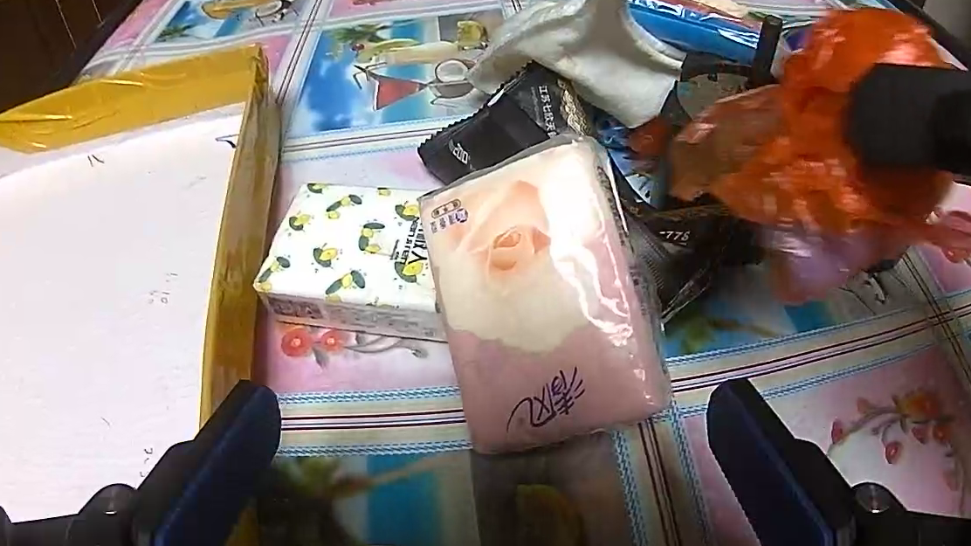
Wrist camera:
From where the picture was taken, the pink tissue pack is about 13.3 cm away.
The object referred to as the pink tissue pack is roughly 7.5 cm long.
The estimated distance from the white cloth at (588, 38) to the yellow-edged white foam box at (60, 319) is 25.2 cm.
